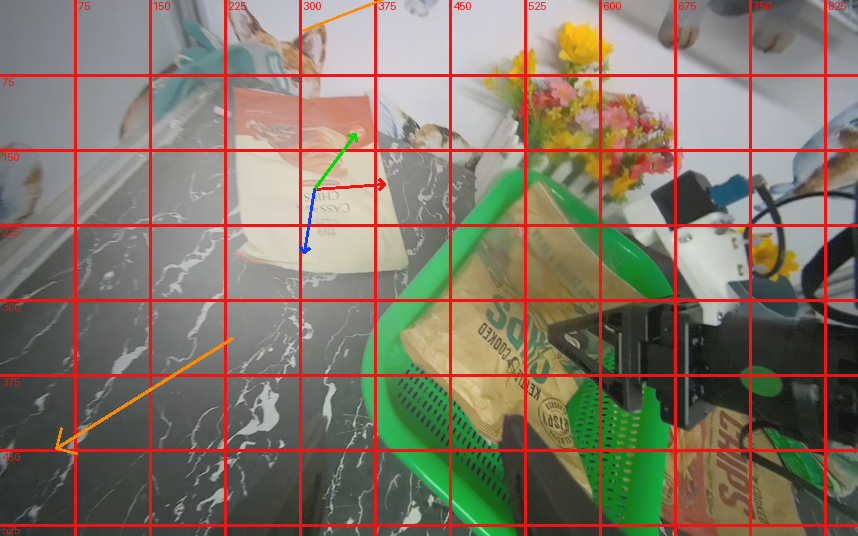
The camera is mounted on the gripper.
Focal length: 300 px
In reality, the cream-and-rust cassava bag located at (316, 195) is 191 millimetres wide.
